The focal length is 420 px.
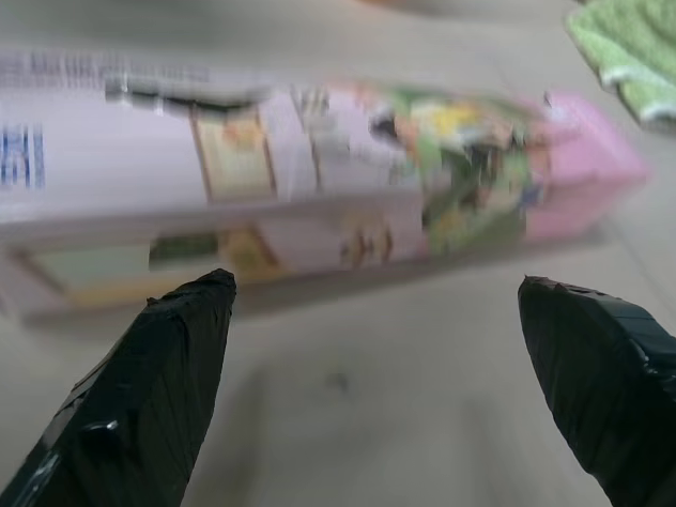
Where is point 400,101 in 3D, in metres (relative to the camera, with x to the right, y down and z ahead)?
(0.024, -0.057, 0.160)

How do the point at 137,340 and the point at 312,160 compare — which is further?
the point at 312,160

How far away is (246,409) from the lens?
0.431 feet

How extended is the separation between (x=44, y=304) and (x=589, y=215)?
24.3 centimetres

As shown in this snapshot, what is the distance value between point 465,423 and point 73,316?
13.6 cm

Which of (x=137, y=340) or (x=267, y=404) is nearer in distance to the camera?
(x=137, y=340)

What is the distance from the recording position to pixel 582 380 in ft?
0.251

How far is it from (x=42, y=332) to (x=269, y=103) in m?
0.098

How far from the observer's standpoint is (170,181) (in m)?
0.112

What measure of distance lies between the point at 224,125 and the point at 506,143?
111 mm

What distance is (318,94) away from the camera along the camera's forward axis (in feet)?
0.475

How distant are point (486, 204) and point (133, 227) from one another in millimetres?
130

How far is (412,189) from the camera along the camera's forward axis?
0.144 metres

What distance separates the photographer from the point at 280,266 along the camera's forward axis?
15.5cm

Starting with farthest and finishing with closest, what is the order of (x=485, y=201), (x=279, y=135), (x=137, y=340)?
(x=485, y=201), (x=279, y=135), (x=137, y=340)

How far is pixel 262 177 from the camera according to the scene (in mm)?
123

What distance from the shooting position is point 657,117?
35.9cm

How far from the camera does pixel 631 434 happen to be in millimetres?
64

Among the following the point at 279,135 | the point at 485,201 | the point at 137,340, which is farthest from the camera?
the point at 485,201

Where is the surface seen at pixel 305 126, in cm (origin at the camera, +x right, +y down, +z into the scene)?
(-1.0, -4.0, 13.4)

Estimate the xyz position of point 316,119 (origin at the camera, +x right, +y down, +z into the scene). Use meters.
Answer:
(-0.007, -0.043, 0.137)

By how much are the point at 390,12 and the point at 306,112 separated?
232 millimetres

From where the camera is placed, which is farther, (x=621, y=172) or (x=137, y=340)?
(x=621, y=172)
